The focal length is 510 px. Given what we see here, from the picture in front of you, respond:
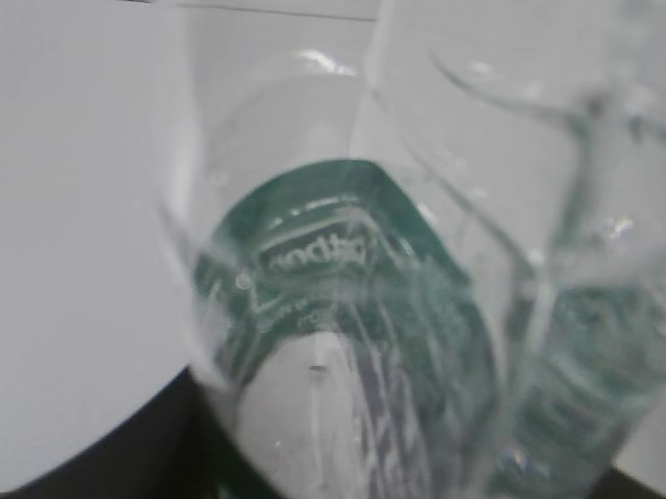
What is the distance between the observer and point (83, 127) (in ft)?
0.917

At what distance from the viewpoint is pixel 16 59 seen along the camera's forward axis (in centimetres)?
29.6

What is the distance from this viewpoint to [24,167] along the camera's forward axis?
264mm

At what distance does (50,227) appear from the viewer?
0.249 metres

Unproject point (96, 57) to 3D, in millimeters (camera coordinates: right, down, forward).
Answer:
(-141, -105, 304)

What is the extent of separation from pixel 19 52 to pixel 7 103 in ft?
0.128

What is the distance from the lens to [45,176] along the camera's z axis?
26.3 centimetres

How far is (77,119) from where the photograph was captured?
0.925ft

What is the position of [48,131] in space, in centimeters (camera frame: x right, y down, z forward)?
(-15.4, -5.6, 27.6)

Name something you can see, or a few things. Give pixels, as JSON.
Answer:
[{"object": "bottle", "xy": [354, 312]}]

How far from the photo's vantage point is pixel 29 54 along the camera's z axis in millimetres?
299

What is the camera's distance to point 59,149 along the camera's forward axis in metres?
0.271
